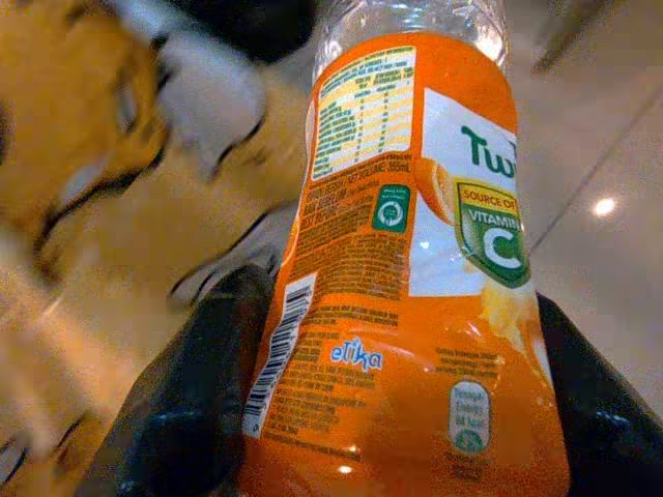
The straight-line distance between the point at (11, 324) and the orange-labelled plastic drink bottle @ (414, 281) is 22 cm.
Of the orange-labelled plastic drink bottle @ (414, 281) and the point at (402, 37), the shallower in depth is the orange-labelled plastic drink bottle @ (414, 281).
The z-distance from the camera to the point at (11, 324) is 20 cm.
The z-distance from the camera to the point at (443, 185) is 7 cm.
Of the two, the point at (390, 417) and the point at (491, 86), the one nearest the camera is the point at (390, 417).
